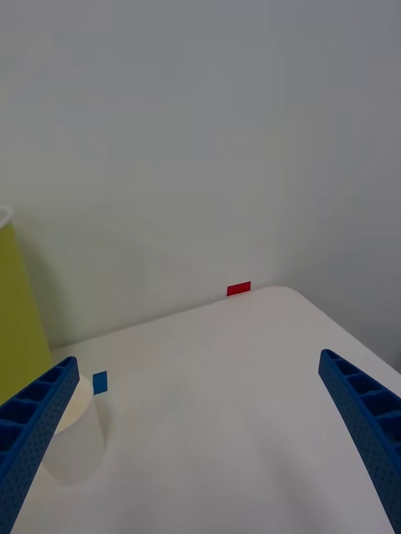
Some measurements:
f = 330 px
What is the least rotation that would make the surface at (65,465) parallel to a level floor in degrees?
81°
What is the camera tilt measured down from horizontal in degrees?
26°
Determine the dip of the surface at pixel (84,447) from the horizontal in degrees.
81°
